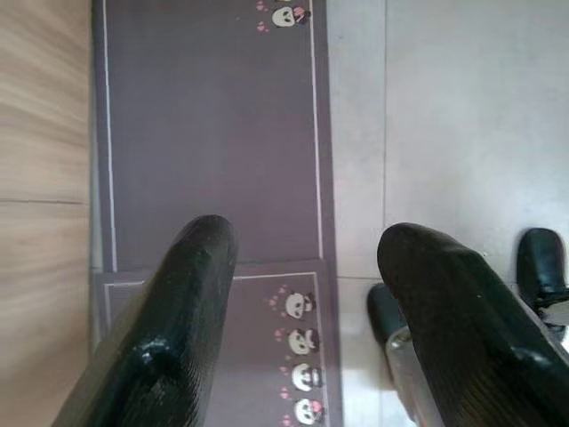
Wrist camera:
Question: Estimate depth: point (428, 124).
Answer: Roughly 63.8 cm.

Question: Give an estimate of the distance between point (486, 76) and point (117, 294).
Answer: roughly 79.8 cm

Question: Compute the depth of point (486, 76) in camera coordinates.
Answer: 62.6 cm from the camera.

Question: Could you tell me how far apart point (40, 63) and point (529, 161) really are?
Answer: Somewhere around 83.1 cm.

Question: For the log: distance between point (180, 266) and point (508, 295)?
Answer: Just about 5.9 cm.

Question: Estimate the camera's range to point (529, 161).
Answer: About 61.4 cm from the camera.

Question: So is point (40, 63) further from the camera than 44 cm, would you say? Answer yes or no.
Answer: Yes

